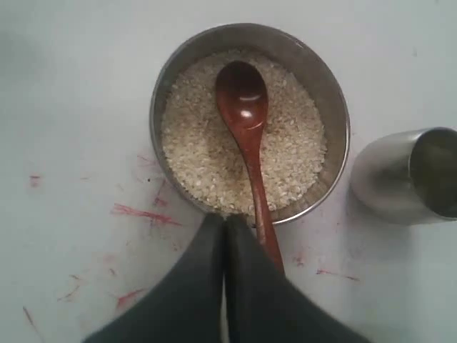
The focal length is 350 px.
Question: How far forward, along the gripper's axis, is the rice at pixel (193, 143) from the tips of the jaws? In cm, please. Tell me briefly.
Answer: 12.3 centimetres.

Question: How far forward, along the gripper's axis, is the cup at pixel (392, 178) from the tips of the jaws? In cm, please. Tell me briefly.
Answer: 14.2 centimetres.

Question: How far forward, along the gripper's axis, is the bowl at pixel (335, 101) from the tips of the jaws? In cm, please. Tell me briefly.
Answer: 14.1 centimetres.

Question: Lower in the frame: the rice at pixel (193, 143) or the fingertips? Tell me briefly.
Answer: In the frame, the fingertips appear lower than the rice at pixel (193, 143).

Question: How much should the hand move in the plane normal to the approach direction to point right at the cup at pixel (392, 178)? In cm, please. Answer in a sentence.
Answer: It's 12.6 centimetres right and 3.7 centimetres down.

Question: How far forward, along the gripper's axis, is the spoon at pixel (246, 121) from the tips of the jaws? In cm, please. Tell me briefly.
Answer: 12.2 centimetres.

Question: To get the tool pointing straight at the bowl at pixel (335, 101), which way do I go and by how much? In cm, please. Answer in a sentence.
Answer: I'd say 7.7 centimetres right and 2.2 centimetres up.

